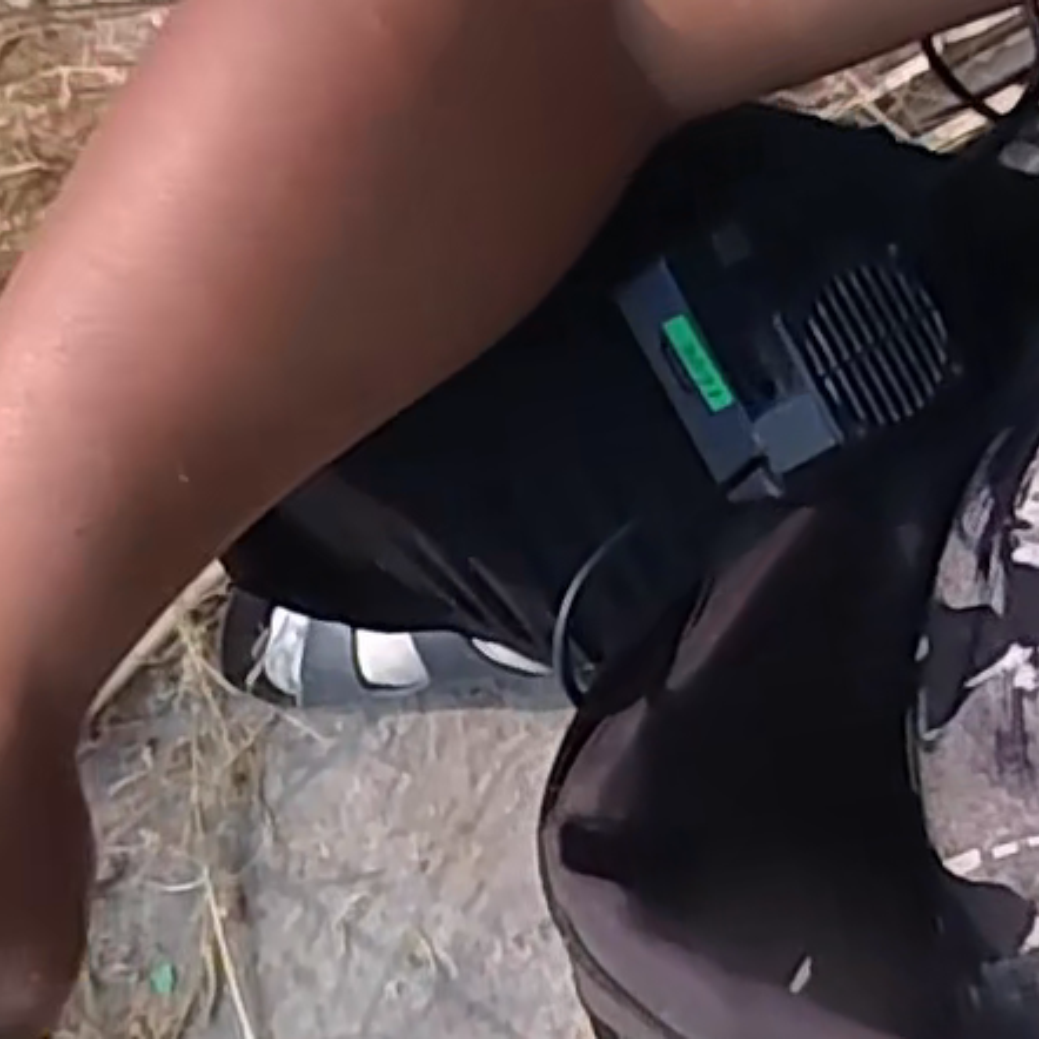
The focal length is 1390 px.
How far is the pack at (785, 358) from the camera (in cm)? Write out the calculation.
Edges: (670, 404), (914, 264)
Real span ≈ 6.9 cm
Apparent span = √((914 − 670)² + (404 − 264)²) = 281 px
Depth = focal length × real span / apparent span = 1390 × 6.9 / 281 = 34.1 cm
